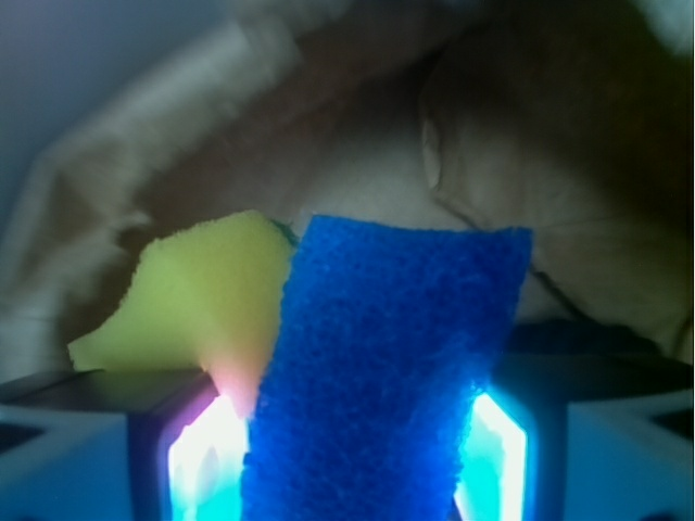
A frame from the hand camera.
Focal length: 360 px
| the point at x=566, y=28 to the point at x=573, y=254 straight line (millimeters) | 86 |
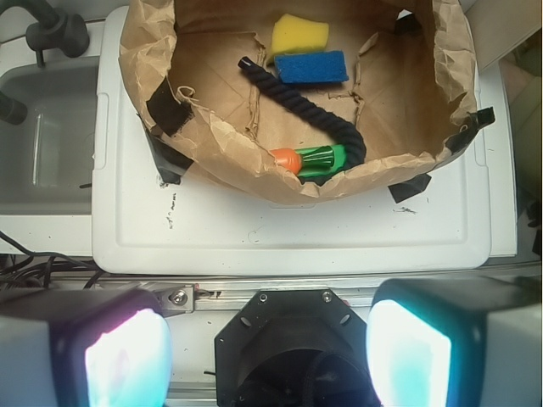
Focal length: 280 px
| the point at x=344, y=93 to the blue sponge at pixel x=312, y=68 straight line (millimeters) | 46 |
